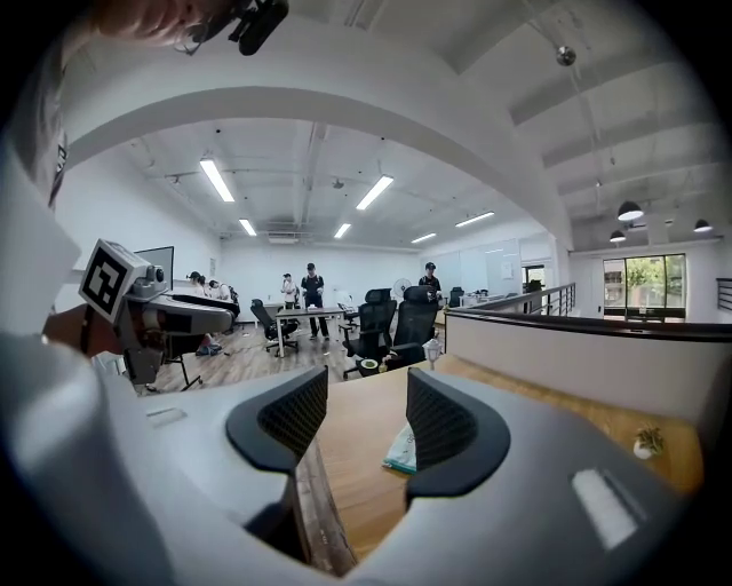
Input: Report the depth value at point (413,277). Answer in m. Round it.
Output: 6.25 m
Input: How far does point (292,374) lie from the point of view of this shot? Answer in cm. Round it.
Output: 8 cm
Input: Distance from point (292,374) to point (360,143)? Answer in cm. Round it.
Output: 352 cm
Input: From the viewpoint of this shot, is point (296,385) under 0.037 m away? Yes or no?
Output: no
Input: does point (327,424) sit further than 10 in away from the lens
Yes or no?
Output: yes
